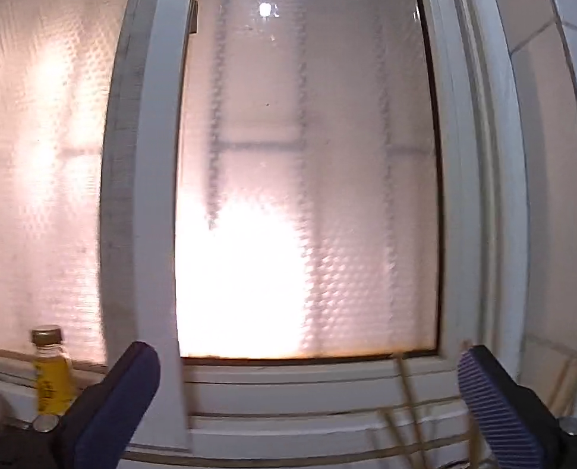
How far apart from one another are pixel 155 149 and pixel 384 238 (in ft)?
0.881

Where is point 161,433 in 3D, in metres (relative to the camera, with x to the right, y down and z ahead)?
(-0.126, 0.194, 0.304)

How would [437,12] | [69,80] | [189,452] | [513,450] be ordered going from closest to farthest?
[513,450], [189,452], [69,80], [437,12]

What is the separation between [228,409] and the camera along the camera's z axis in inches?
14.75

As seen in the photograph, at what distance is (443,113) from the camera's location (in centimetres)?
40.5

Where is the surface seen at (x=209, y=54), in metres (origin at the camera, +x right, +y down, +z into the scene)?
(-0.102, -0.229, 0.417)

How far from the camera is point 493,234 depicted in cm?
36.3

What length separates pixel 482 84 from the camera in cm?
36.2

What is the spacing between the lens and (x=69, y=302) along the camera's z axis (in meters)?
0.333

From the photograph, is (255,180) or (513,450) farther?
(255,180)

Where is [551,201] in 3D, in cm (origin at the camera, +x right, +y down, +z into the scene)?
(26.0, -3.4, 29.4)

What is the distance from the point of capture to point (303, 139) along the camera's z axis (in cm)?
41.4

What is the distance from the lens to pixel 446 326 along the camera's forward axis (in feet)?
1.318

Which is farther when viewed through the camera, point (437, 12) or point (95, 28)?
point (437, 12)

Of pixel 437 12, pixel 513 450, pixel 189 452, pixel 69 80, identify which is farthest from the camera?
pixel 437 12

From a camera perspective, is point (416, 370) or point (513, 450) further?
point (416, 370)

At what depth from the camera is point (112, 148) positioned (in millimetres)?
323

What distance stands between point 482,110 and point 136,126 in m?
0.378

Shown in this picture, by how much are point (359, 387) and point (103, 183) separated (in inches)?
13.72

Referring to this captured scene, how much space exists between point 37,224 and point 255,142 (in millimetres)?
269

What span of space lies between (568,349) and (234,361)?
357mm

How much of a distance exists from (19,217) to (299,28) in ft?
1.362

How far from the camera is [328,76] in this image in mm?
419
